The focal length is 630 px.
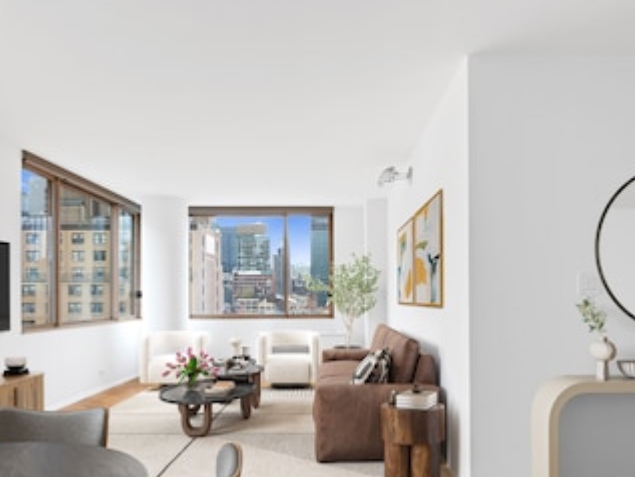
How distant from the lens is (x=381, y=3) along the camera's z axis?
3.19 m

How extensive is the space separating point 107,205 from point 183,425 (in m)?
4.17

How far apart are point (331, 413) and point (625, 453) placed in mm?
1926

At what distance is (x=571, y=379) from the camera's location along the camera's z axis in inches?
137

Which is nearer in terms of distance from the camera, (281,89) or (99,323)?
(281,89)

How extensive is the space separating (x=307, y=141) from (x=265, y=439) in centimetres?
272

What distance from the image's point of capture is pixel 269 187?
8453 millimetres

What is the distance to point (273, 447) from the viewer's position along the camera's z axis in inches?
192

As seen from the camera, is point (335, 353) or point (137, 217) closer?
point (335, 353)

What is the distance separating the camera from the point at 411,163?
21.9ft

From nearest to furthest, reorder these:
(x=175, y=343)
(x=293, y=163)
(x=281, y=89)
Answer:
(x=281, y=89)
(x=293, y=163)
(x=175, y=343)

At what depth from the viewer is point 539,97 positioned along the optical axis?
3884mm

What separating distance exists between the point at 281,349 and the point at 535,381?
581 centimetres

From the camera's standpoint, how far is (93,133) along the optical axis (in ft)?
18.8

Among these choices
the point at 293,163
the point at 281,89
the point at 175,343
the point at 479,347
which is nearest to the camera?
the point at 479,347

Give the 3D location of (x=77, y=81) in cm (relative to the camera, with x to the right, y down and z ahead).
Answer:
(-158, -102, 436)

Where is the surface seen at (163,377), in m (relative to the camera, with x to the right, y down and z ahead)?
(-1.99, 1.83, 8.14)

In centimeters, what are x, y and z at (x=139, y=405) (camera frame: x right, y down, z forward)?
(-192, 182, 676)

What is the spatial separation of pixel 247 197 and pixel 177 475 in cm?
563

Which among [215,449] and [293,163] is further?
[293,163]

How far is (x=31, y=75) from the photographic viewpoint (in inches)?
167

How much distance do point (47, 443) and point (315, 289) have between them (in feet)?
25.6

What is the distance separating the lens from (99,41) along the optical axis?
3.68 metres
